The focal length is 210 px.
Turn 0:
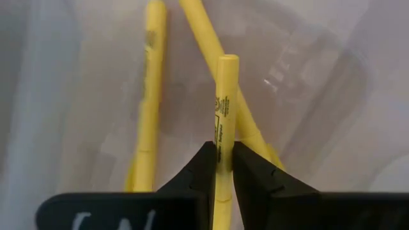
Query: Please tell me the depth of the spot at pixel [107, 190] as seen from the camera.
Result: 0.140 m
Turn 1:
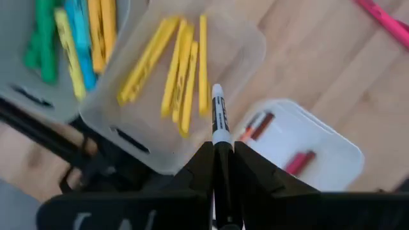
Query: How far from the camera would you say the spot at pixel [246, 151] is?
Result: 0.092 m
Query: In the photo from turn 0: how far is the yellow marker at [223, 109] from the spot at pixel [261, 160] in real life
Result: 0.027 m
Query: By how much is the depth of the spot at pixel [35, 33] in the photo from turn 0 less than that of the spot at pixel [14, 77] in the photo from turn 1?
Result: 0.144 m
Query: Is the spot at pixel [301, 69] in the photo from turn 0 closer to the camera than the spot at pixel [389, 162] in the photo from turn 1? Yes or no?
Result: yes
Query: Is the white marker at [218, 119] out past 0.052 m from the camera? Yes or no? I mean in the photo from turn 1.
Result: yes
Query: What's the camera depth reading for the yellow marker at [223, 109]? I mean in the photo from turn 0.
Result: 0.091 m
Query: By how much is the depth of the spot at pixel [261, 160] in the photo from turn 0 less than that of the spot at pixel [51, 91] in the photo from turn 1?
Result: 0.205 m
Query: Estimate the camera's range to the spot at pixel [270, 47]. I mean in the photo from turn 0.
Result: 0.107 m
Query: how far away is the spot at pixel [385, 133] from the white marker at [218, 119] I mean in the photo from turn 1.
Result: 0.340 m
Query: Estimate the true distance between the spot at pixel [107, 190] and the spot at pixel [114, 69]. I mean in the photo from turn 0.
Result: 0.082 m
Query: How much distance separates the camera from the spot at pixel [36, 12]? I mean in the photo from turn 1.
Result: 0.270 m
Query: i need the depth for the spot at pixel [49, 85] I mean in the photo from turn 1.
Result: 0.293 m
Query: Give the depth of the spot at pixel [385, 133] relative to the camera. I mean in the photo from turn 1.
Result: 0.320 m
